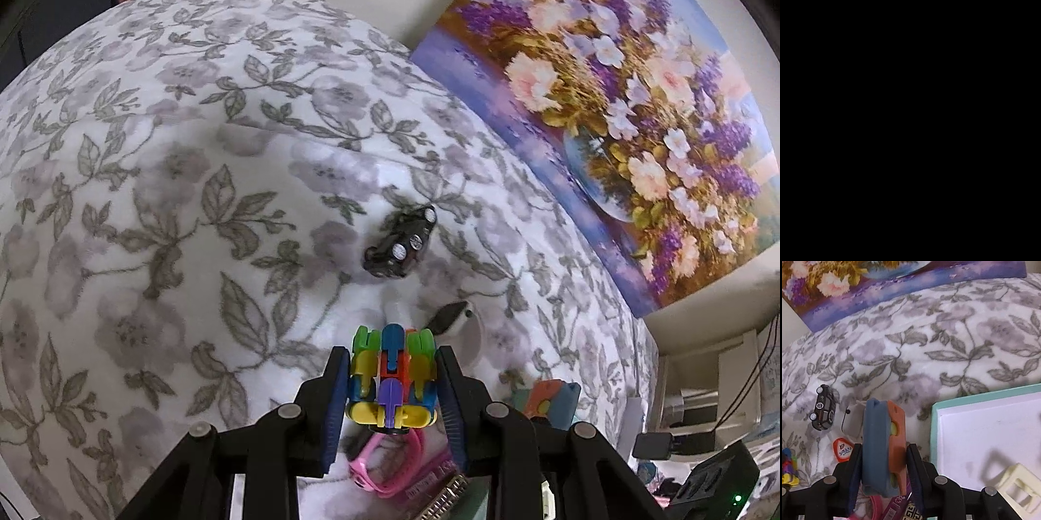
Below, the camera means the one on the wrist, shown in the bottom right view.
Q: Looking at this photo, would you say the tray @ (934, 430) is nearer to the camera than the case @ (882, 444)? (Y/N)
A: N
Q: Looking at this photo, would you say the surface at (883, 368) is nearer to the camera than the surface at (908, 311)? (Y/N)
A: Y
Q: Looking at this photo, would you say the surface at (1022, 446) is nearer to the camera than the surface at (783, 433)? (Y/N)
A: Y
